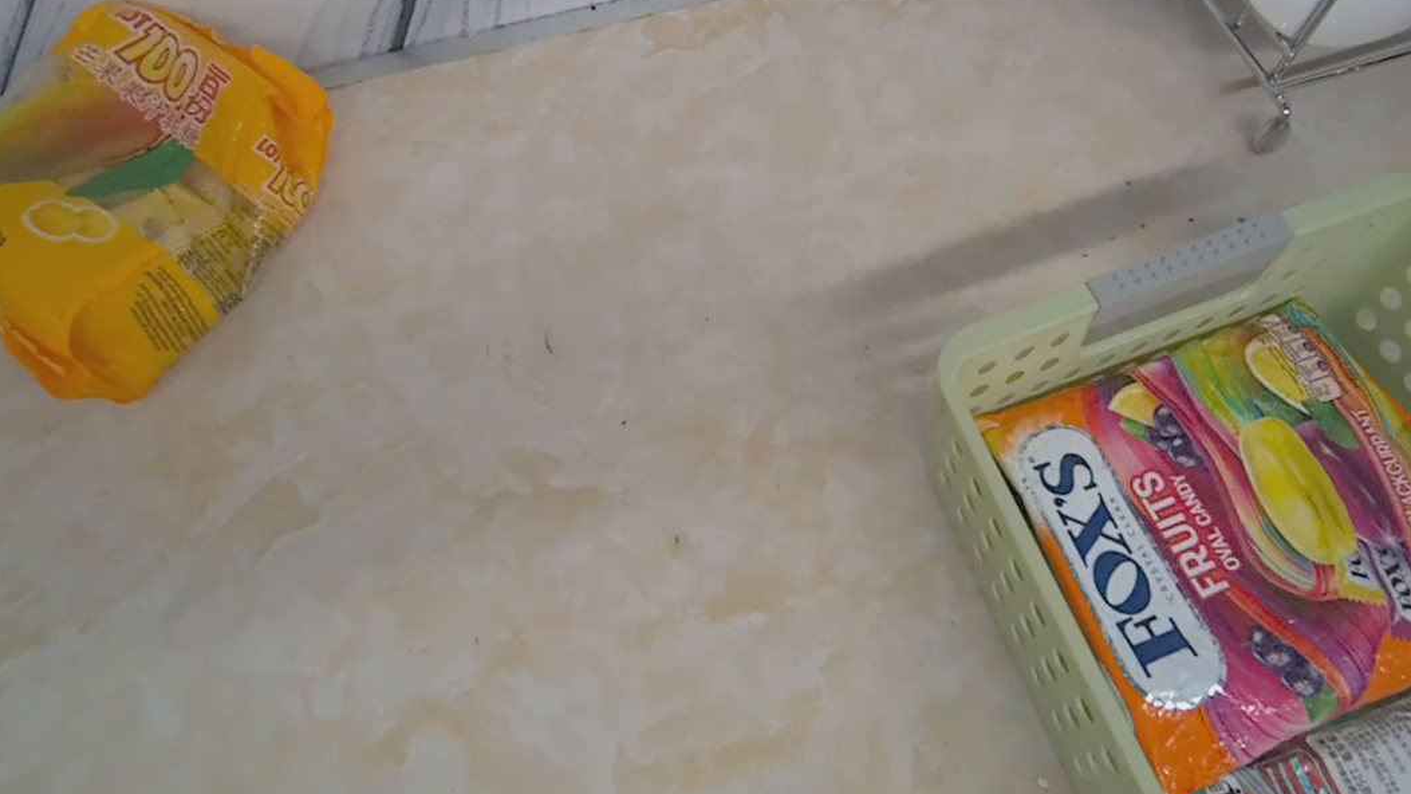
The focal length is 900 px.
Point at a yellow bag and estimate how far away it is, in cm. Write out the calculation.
Pixel: (94, 216)
Edges: (16, 84), (236, 301)
Apparent size = √((236 - 16)² + (301 - 84)²) = 309 px
Real size ≈ 13.9 cm
Depth = focal length · real size / apparent size = 900 · 13.9 / 309 = 40.5 cm
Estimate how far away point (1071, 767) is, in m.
0.313
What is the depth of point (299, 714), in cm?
34.5
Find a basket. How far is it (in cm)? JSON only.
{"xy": [1399, 238], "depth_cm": 34.2}
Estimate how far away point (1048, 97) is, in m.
0.465
